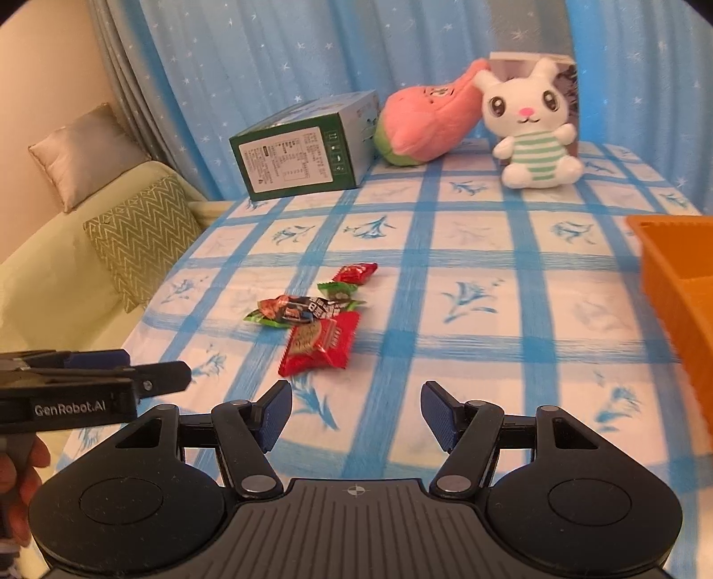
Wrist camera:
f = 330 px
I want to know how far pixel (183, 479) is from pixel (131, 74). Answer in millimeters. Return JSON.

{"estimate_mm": 1573}

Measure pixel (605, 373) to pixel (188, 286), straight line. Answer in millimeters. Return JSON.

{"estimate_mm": 472}

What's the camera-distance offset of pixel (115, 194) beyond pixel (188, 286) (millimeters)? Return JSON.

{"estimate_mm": 550}

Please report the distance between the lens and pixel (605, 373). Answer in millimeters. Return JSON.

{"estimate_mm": 199}

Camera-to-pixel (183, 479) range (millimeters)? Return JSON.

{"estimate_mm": 54}

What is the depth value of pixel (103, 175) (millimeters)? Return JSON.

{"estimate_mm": 961}

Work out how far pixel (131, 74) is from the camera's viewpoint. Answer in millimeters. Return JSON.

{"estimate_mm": 880}

